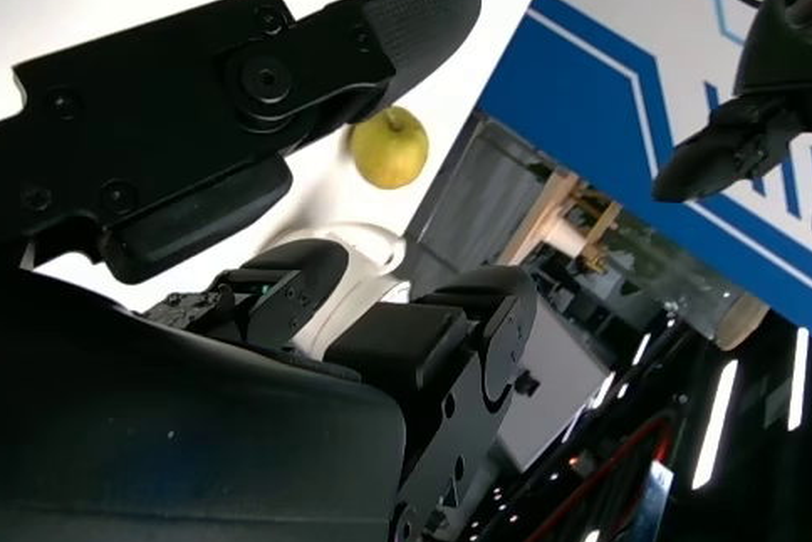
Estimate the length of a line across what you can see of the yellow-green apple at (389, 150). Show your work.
Real span ≈ 6.1 cm
Edges: (354, 168), (426, 132)
Span in pixels = √((426 - 354)² + (168 - 132)²) = 80 px
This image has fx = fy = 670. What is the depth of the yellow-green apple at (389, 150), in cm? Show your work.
Depth = focal length · real span / span in pixels = 670 · 6.1 / 80 = 51.1 cm
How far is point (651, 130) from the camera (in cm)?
115.9
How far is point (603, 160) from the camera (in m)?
1.214
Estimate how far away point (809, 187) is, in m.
1.021
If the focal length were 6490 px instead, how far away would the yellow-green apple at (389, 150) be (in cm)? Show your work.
Depth = focal length · real span / span in pixels = 6490 · 6.1 / 80 = 494.9 cm
